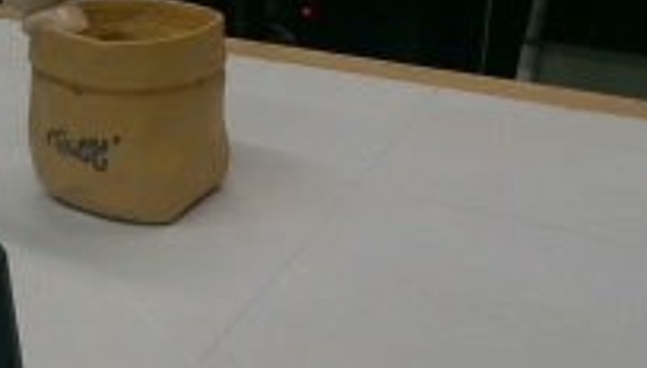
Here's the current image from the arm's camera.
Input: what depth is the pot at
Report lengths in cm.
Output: Around 25.8 cm.
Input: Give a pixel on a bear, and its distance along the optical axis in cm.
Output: Not visible.
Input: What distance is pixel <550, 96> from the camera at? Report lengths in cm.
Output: Around 47.1 cm.
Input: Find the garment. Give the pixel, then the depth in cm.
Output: Garment not found.
